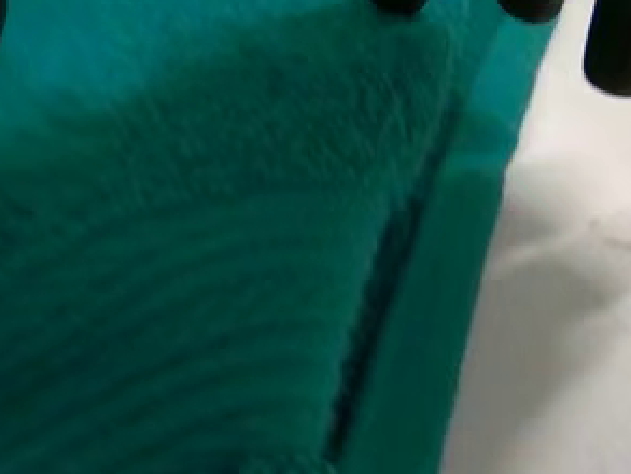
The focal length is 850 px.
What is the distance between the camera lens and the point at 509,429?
0.146 metres

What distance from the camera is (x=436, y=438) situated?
0.138 metres

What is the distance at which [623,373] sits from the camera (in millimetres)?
170

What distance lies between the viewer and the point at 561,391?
15.8 cm

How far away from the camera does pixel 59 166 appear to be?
13.4cm

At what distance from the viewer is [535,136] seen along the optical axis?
8.96 inches

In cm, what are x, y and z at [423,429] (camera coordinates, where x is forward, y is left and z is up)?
(13.7, -1.8, -3.2)

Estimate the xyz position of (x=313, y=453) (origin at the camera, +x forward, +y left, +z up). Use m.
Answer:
(0.115, 0.000, -0.030)

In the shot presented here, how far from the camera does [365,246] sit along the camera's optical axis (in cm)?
14.5

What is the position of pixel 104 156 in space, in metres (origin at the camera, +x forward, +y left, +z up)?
(0.138, 0.033, 0.012)

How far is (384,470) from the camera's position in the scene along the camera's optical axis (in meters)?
0.126

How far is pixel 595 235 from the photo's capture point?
0.669ft
